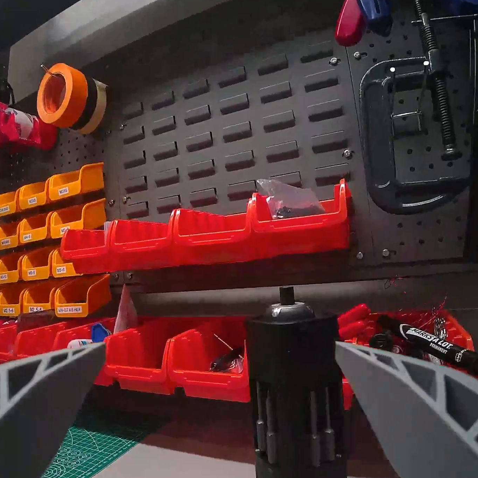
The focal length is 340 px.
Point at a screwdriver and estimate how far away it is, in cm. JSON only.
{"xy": [300, 445], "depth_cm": 20.4}
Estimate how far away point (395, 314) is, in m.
0.431
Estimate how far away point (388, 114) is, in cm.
35.3
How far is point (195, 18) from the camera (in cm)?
60.5
